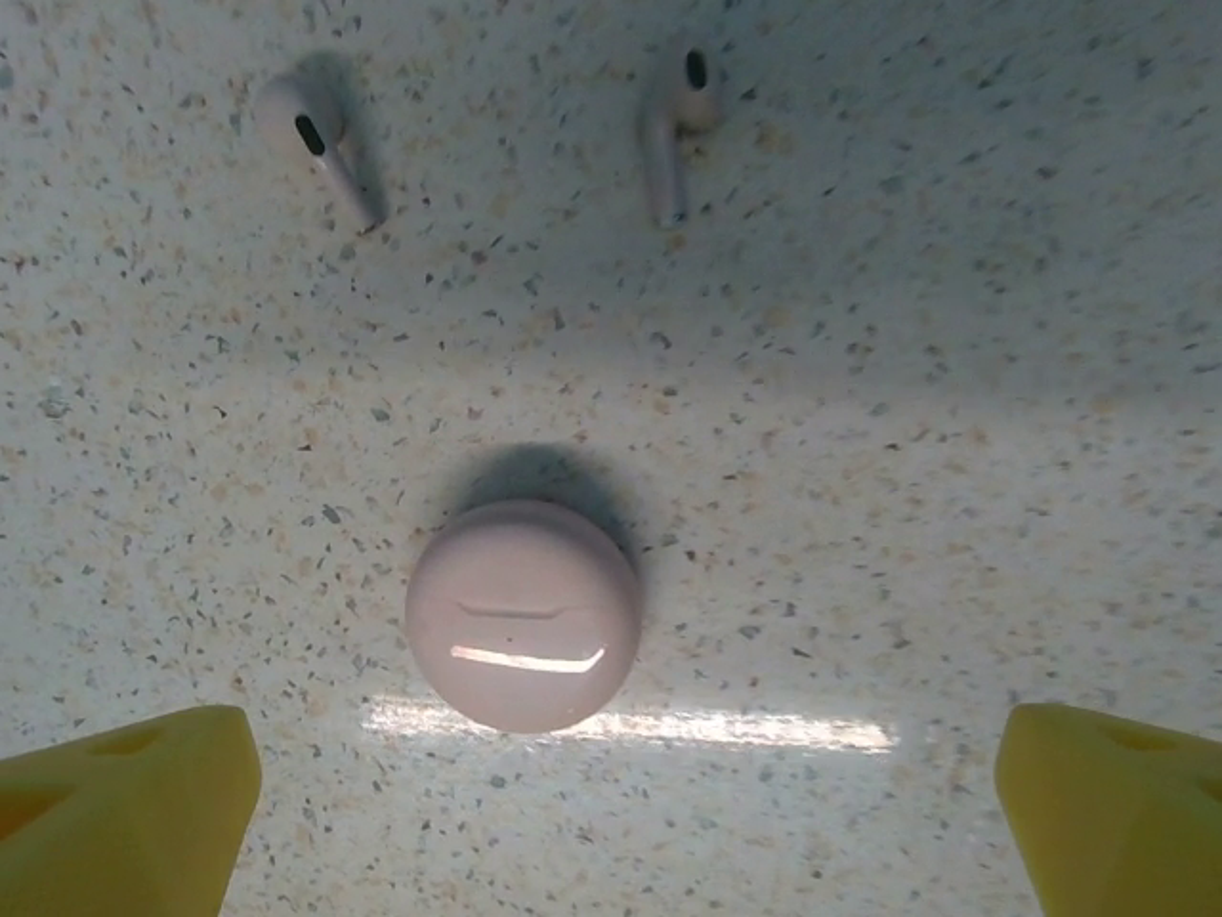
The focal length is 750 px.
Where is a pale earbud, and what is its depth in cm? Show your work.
Pixel: (684, 86)
Opposite edges: (649, 199), (703, 48)
Size in the image = sqrt((703 - 649)^2 + (199 - 48)^2) = 160 px
Real size: about 2.8 cm
Distance = focal length * real size / size in the image = 750 * 2.8 / 160 = 13.1 cm
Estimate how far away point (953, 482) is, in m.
0.151
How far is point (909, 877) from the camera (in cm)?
16.7
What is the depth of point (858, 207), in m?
0.144
